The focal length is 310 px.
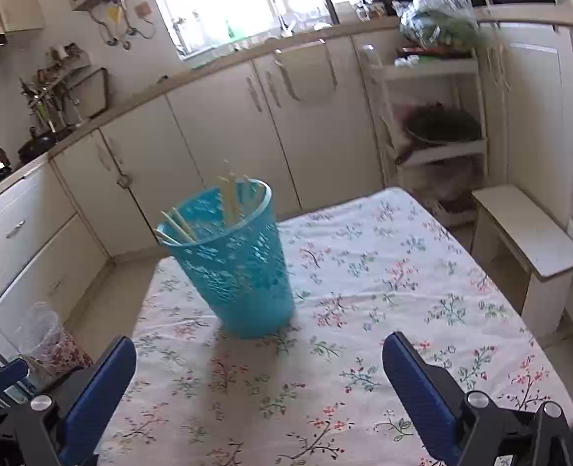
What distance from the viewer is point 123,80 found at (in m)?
1.384

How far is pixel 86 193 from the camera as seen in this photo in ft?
4.262

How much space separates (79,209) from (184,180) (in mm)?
646

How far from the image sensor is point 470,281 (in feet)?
0.998

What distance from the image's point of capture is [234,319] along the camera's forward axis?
1.028 ft

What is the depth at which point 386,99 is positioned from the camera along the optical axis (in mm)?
810

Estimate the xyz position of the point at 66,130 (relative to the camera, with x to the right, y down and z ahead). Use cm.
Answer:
(-120.9, -60.1, 130.9)

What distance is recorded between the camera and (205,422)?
252mm

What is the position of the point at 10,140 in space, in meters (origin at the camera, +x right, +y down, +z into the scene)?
(-1.658, -0.613, 1.226)

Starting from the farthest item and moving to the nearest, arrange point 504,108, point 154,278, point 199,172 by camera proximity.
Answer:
point 199,172
point 504,108
point 154,278

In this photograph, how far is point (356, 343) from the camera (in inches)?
11.59

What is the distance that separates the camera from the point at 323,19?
1.244 meters

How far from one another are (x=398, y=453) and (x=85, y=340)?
130.3 cm

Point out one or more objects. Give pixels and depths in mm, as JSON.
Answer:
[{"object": "floral tablecloth", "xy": [359, 367], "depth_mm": 268}]

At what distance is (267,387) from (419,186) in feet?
2.786

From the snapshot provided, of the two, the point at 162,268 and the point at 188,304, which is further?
the point at 162,268

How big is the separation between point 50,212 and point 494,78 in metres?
1.842

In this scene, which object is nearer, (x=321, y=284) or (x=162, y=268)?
(x=321, y=284)
